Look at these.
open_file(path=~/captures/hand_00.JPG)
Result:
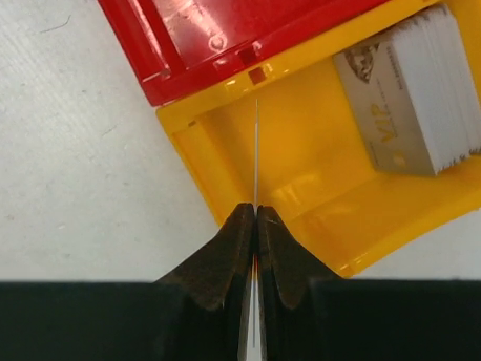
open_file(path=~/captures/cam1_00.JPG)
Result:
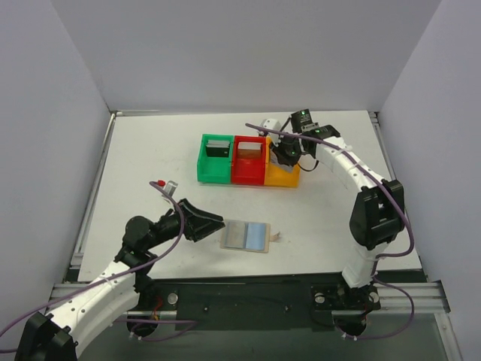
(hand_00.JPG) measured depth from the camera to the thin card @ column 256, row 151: 0.276 metres
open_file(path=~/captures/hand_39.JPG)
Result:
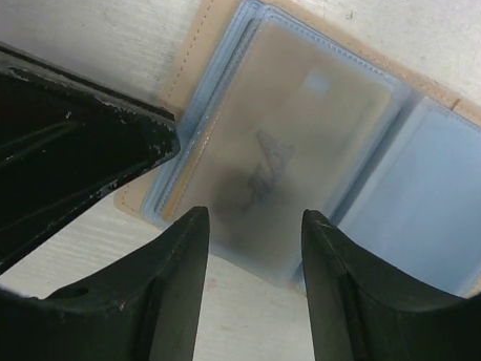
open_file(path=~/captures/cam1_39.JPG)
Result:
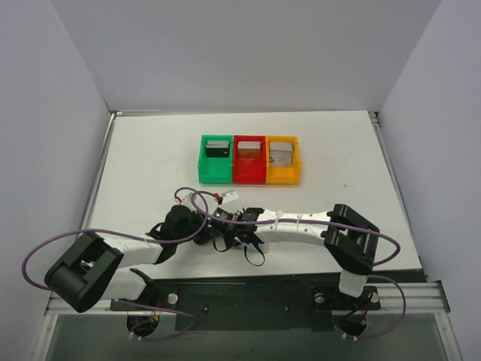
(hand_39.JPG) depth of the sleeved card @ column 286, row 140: 0.160 metres
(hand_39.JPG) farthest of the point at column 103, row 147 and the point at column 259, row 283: the point at column 259, row 283
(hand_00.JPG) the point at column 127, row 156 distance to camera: 0.271 metres
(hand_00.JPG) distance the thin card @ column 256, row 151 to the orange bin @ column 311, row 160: 0.039 metres
